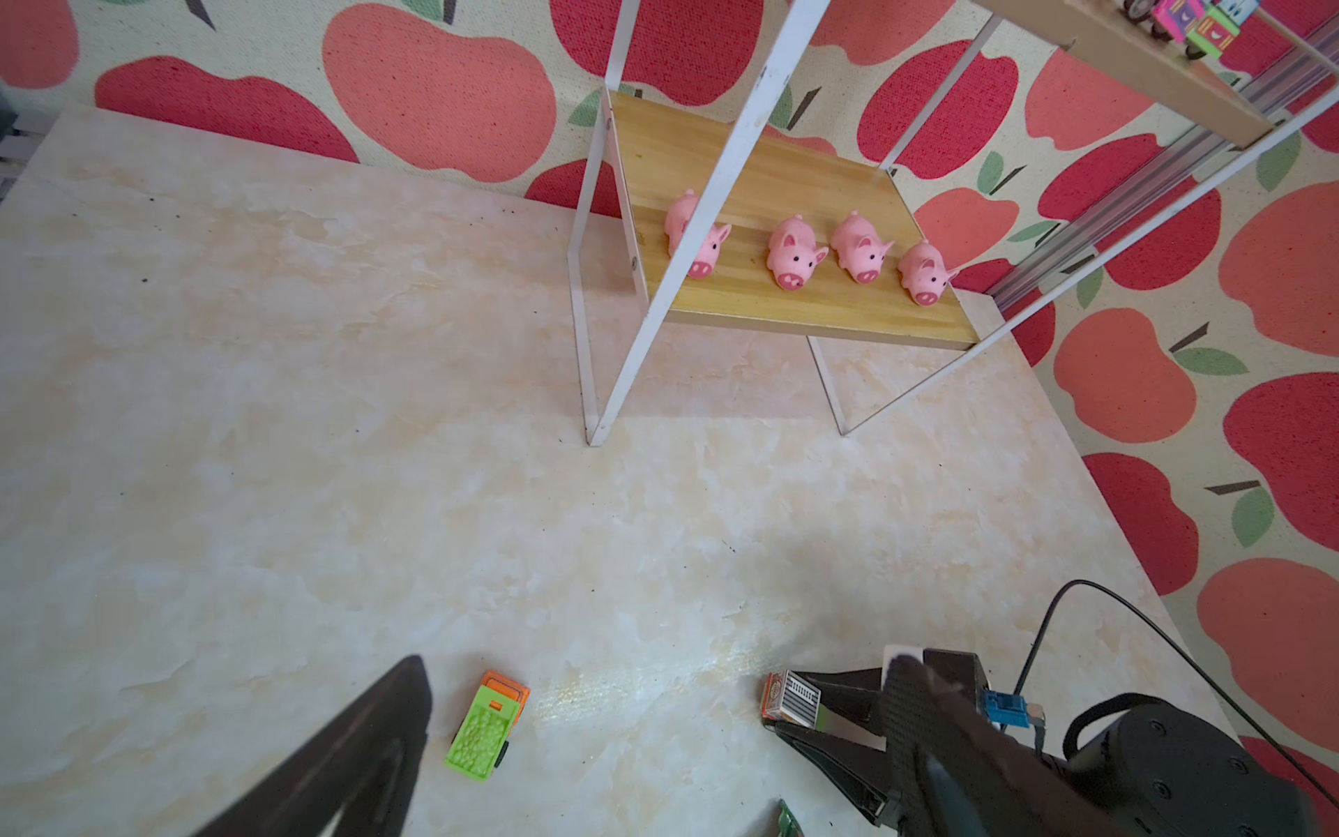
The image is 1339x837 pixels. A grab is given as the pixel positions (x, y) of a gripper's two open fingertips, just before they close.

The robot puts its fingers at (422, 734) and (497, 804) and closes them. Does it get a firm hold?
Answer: Yes

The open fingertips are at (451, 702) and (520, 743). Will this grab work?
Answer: Yes

